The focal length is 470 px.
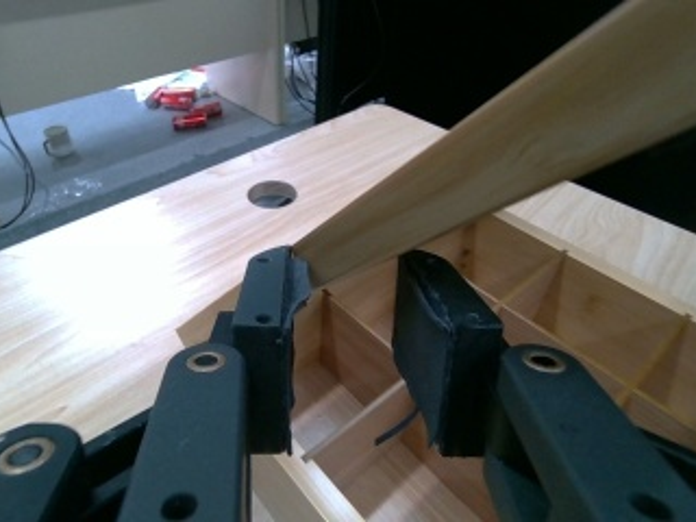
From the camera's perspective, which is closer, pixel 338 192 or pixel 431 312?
pixel 431 312

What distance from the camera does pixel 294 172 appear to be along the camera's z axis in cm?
50.1

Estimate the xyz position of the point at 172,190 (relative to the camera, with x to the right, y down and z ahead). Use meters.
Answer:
(-0.177, -0.071, 0.462)

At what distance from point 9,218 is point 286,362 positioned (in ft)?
5.750

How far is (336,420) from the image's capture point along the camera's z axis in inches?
10.98

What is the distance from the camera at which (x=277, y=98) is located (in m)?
1.971

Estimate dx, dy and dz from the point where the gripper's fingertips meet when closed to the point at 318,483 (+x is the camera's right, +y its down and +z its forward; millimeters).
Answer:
(-11, 79, 69)

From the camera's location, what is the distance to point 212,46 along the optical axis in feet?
5.464

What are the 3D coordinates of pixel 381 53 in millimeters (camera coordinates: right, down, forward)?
(102, -653, 1495)

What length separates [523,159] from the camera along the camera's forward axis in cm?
6.3

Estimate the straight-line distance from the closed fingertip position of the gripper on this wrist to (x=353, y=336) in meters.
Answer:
0.150

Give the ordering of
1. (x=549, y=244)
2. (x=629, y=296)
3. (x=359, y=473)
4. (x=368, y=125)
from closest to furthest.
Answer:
(x=359, y=473), (x=629, y=296), (x=549, y=244), (x=368, y=125)

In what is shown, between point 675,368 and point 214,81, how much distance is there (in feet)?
7.605

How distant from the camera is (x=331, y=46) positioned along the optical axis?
1.483m

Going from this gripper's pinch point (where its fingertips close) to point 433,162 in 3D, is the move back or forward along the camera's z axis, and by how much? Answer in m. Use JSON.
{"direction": "back", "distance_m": 0.043}

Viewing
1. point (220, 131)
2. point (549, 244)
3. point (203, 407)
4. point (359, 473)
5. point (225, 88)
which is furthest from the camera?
point (225, 88)

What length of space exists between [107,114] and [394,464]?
2.270 m

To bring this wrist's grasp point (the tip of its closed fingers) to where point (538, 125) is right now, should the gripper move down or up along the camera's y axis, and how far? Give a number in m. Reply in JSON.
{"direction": "up", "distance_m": 0.024}

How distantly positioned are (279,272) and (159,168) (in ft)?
5.996

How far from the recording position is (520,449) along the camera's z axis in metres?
0.069

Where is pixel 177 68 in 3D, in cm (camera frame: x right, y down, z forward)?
(-60.6, -68.2, 161.7)

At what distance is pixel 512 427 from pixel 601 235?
42.9 cm

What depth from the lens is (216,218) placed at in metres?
0.431

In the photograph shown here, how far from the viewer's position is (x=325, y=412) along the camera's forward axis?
0.282m

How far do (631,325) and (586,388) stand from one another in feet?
0.861

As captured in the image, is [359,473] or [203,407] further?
[359,473]

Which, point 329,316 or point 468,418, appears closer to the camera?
point 468,418
